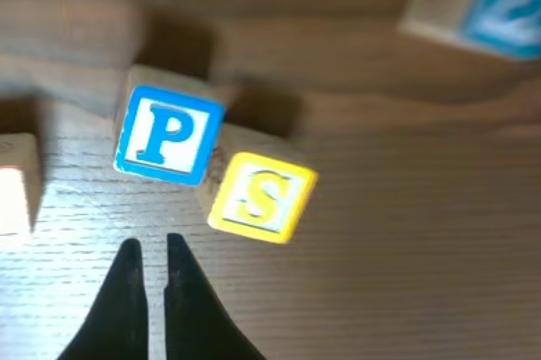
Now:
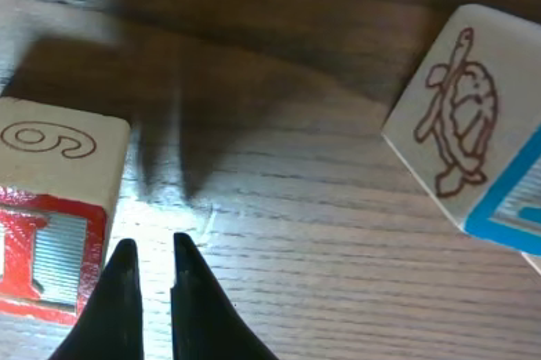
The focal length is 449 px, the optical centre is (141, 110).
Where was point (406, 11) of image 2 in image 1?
[109, 68]
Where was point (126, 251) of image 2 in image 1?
on the gripper
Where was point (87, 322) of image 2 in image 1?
on the gripper
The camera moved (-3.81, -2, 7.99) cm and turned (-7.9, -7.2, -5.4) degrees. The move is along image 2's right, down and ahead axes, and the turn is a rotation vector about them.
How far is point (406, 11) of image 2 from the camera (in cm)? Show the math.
Match in image 1: (109, 68)
Lens distortion: small
Corrected for the turn = (109, 68) rotated by (7.9, 7.2, 5.4) degrees = (173, 4)
Parallax in x = 173 − 406 = -233 px
Pixels from centre = 173 − 141 = 32 px
Depth = (focal length × move right − pixels from centre × move ahead) / parallax = (449 × (-3.81) − 32 × 7.99) / (-233) = (-1710.69 − 255.68) / (-233) = -1966.37 / (-233) = 8.4 cm
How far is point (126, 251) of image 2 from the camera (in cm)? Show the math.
Match in image 1: it moves with the camera, so can't triangulate
Depth ≈ 8.5 cm
